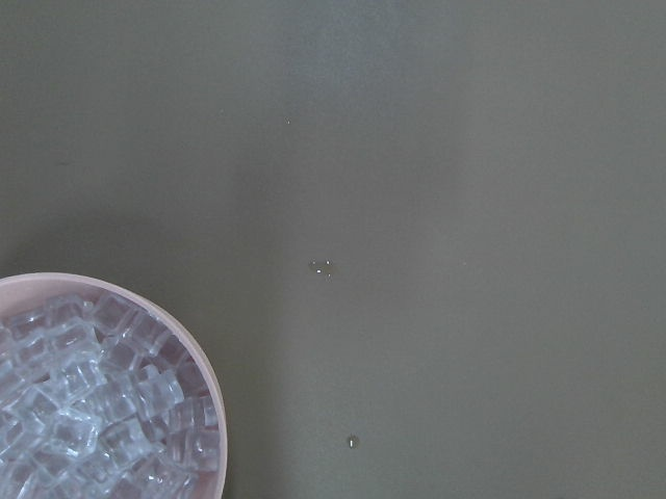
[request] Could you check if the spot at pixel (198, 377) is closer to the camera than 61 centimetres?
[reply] yes
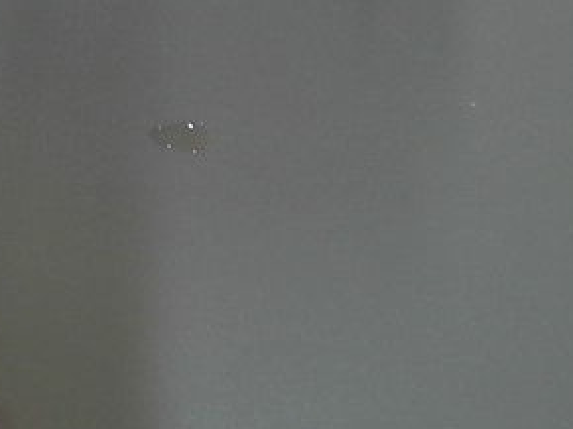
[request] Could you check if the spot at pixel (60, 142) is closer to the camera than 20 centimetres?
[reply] no
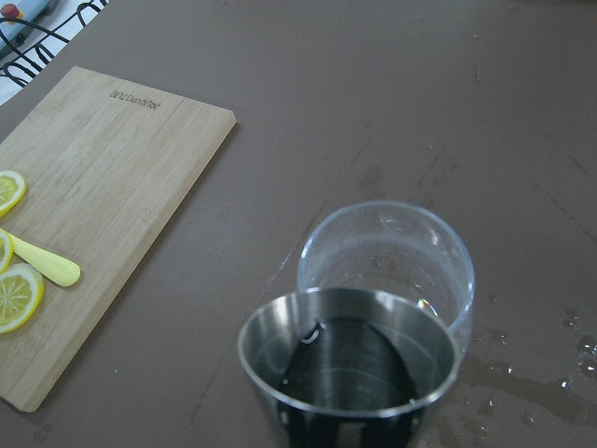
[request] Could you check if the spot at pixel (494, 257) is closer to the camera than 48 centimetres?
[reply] yes
